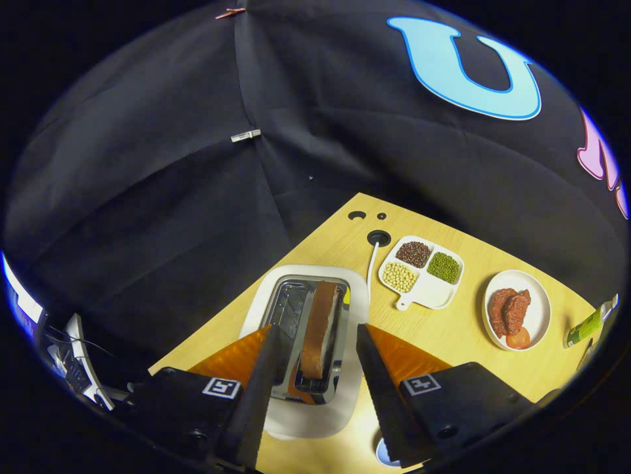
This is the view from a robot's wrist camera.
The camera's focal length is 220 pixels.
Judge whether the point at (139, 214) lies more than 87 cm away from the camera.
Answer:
no
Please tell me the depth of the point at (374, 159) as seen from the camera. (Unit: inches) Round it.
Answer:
The point at (374, 159) sits about 23 in away.
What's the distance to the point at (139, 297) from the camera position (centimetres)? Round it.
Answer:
Roughly 57 cm.
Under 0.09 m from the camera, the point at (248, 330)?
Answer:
no
